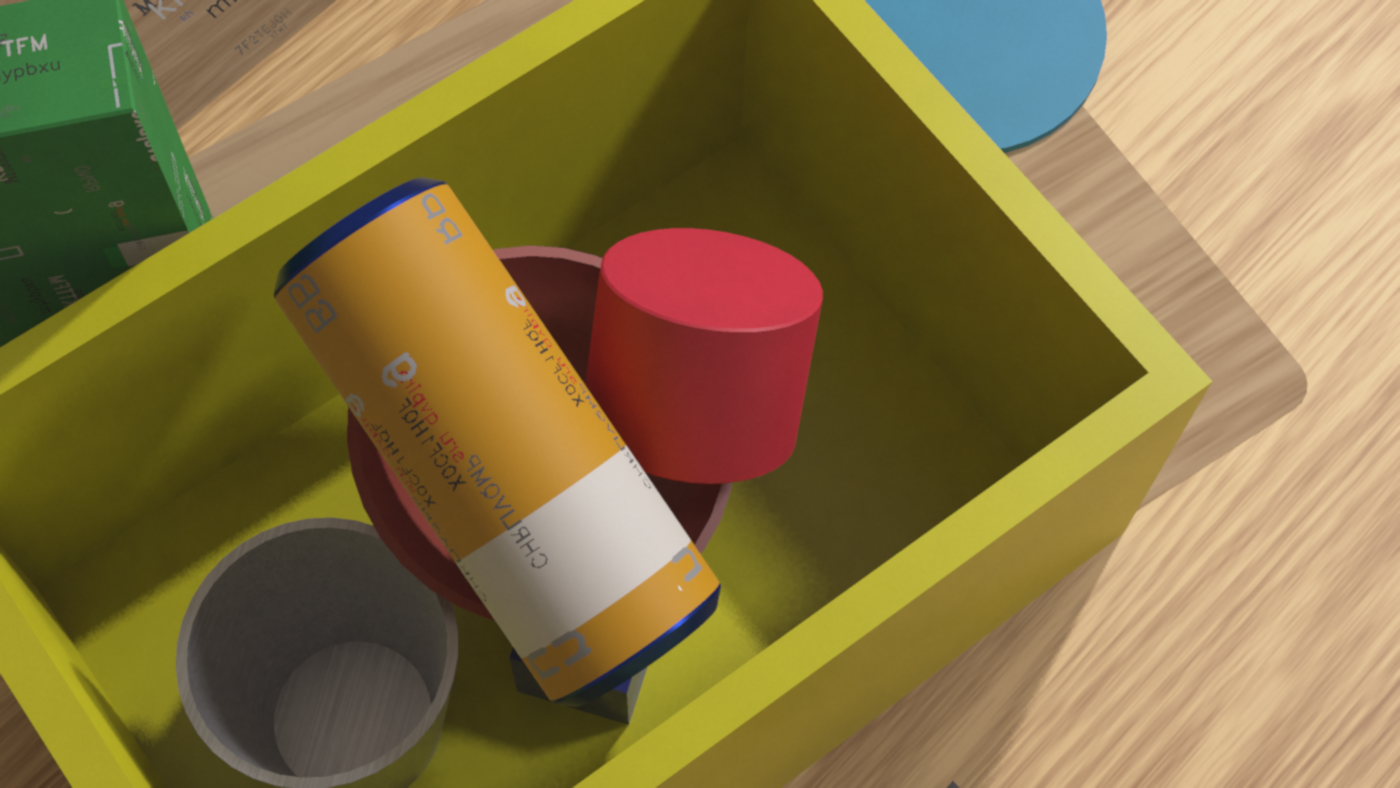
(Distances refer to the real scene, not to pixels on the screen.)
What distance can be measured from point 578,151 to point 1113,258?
0.189 m

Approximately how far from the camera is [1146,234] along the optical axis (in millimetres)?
719

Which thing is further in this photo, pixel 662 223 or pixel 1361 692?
pixel 662 223

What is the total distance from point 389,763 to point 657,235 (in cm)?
15.9

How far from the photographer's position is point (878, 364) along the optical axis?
69.5cm

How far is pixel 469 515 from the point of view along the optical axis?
522 mm

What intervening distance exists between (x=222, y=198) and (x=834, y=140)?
0.702 ft

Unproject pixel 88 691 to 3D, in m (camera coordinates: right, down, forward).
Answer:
(-0.169, 0.082, 0.582)

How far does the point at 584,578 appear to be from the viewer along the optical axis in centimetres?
51.8

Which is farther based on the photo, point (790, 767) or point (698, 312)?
point (790, 767)

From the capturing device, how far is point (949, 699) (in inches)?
25.72

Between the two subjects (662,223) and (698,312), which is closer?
(698,312)

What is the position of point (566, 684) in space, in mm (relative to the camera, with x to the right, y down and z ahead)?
(-33, 73, 527)

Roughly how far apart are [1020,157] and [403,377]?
0.292 metres

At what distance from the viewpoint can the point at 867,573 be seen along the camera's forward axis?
666mm

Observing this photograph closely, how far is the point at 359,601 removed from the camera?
0.627m

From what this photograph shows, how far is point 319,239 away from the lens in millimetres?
520

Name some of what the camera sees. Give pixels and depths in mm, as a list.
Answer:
- cylinder (703,352): 536 mm
- cup (318,659): 648 mm
